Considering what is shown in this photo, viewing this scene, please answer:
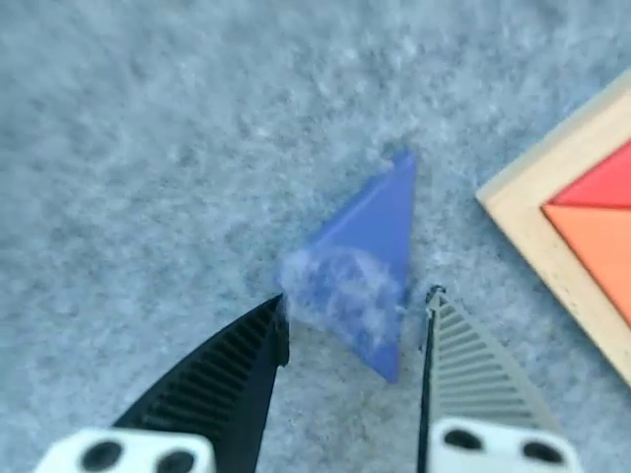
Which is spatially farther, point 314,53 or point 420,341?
point 420,341

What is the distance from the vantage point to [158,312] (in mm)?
130

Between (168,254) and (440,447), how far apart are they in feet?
0.276

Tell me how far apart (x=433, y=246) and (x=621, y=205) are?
4.3 cm

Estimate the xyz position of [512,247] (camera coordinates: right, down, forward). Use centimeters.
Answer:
(5.2, 0.2, 11.8)

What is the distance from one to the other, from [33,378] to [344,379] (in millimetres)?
99

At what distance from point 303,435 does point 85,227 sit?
0.093 metres

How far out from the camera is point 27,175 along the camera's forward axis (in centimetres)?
11.5

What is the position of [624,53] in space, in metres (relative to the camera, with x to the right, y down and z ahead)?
(0.068, -0.041, 0.098)

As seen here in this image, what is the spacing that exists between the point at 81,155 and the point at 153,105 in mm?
24

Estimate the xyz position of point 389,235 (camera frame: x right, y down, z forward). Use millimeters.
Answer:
(19, -1, 112)

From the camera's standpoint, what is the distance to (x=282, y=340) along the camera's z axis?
0.119m

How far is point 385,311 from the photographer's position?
0.390 ft

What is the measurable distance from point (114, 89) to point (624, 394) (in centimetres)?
16.6

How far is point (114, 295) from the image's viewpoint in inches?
5.04

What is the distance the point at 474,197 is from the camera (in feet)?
0.368

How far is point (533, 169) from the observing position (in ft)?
0.332

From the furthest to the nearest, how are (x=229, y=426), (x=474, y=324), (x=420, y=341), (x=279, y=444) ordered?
(x=279, y=444) → (x=420, y=341) → (x=474, y=324) → (x=229, y=426)

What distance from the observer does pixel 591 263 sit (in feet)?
0.355

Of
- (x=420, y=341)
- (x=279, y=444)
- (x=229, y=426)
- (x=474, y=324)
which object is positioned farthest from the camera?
(x=279, y=444)

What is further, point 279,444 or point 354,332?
point 279,444

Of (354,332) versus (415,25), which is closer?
(415,25)

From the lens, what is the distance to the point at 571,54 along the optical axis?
0.322 feet
